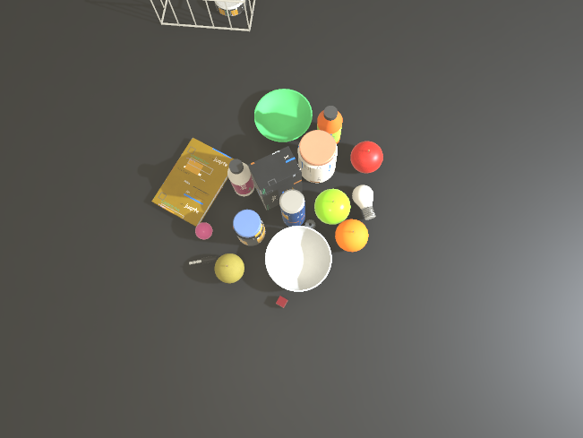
Q1. Give an estimate of the distance between the jar seen at x=249, y=227 and pixel x=287, y=115. No need to be exact. Spell it out.
A1. Thirty-three centimetres

Q2. Estimate the real-world distance between the bowl seen at x=283, y=115 and the box seen at x=276, y=176. No need to be exact. Spell it out.
A2. Twenty-six centimetres

Q3. Which one is more distant from the lens: the box seen at x=276, y=176 or the bowl seen at x=283, y=115?
A3. The bowl

Q4. Need depth of the jar seen at x=249, y=227 from the camera. No need to be exact. Spell it out.
A4. One hundred four centimetres

Q5. Tell me the distance from the camera to pixel x=287, y=115. No need to be exact. Spell it out.
A5. One hundred twenty-one centimetres

Q6. Can you tell if pixel x=215, y=268 is more than 76 centimetres away from the camera?
A6. Yes

